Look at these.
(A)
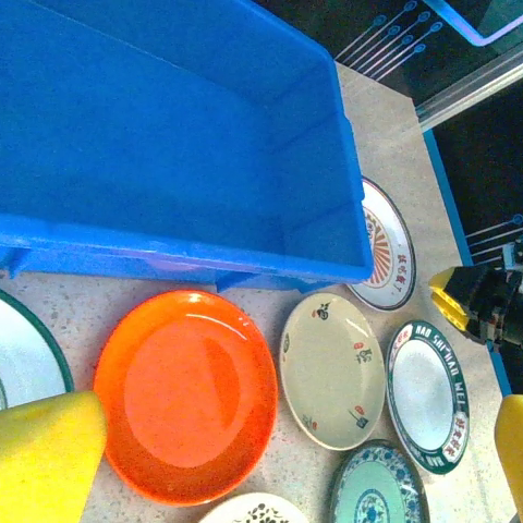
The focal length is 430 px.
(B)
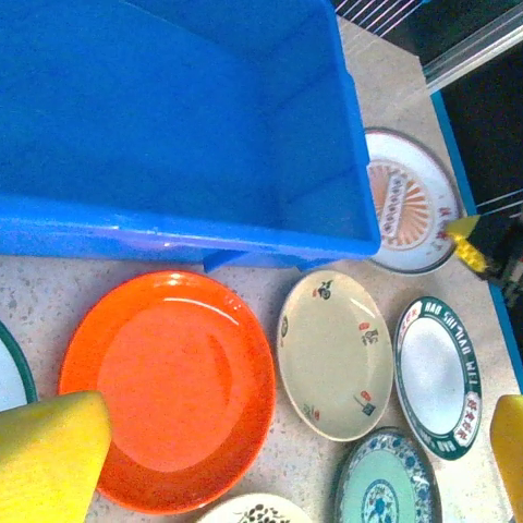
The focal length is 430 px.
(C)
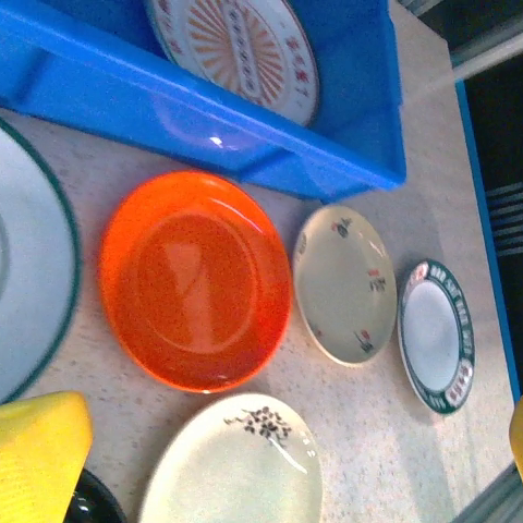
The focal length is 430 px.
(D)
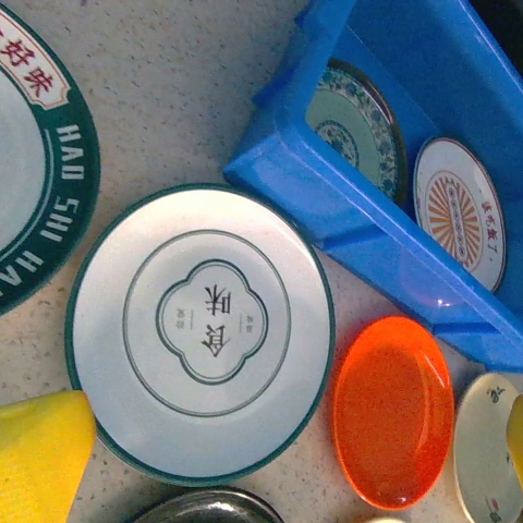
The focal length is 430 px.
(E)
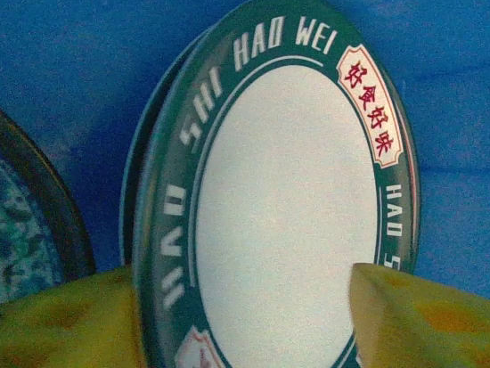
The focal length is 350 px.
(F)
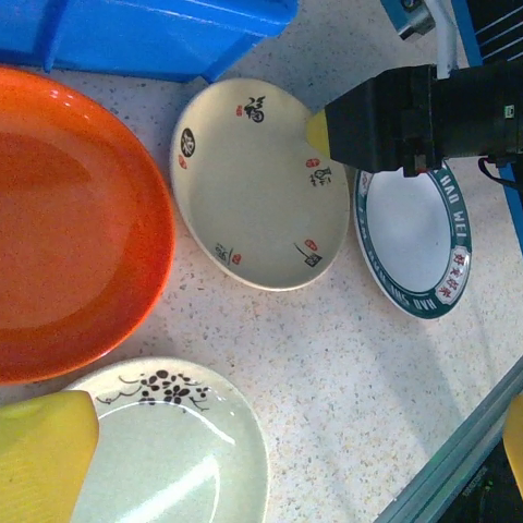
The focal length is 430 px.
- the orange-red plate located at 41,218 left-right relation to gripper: Left
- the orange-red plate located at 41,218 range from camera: 21.7 cm
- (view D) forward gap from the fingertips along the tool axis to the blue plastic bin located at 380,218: 16.9 cm
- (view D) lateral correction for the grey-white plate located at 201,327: Left
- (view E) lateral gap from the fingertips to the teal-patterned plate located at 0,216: Left 6.8 cm
